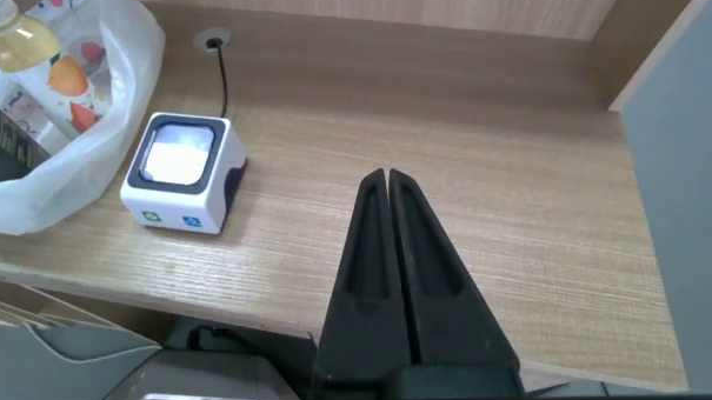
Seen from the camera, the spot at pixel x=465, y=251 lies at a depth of 0.396 meters.
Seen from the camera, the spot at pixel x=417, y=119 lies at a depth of 0.482 meters.
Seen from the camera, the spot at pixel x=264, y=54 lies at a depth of 0.549 meters.
